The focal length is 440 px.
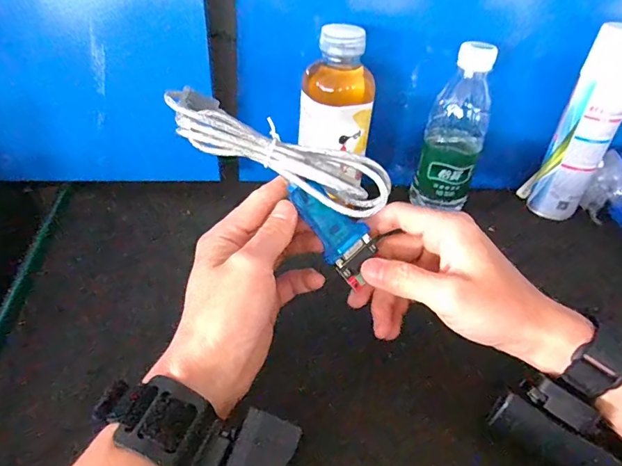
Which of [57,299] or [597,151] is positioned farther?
[597,151]

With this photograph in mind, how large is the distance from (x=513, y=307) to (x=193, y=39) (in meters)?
0.35

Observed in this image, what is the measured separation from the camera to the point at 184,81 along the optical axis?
0.43 m

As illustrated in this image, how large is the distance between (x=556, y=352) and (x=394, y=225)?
0.12 meters

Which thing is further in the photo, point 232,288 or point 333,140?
point 333,140

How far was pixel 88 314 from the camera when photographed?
1.224ft

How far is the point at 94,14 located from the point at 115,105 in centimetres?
8.0

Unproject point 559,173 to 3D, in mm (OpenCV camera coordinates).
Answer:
(267, -64, 476)

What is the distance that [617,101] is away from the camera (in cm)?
42.5

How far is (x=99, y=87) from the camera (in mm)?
421

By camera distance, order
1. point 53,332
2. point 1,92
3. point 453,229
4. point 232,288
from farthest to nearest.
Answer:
point 1,92 > point 53,332 > point 453,229 > point 232,288

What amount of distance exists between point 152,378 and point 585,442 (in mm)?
244

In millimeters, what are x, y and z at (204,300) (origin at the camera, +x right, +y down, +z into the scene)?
(-58, 37, 240)

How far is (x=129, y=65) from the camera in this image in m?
0.42

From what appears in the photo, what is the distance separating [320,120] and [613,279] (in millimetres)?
641

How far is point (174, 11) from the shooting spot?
0.39 meters

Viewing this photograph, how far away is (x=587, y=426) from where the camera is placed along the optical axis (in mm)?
253

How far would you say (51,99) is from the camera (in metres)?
0.41

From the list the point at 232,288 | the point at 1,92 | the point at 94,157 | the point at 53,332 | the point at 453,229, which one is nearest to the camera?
the point at 232,288

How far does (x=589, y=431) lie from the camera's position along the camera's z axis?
0.827 ft

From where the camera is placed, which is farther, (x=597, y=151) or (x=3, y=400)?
(x=597, y=151)

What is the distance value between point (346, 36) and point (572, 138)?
10.06 inches

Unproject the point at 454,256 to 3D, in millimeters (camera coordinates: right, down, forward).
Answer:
(91, 15, 281)
